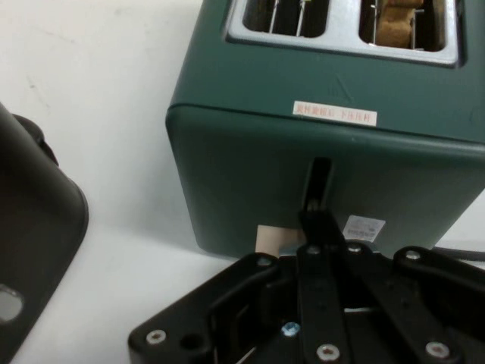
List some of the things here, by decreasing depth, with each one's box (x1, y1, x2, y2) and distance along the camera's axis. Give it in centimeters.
- black plastic object: [0, 104, 88, 363]; 27.0 cm
- bread slice: [376, 0, 424, 49]; 22.1 cm
- green toaster: [166, 0, 485, 256]; 17.3 cm
- black plastic object: [129, 211, 485, 364]; 11.3 cm

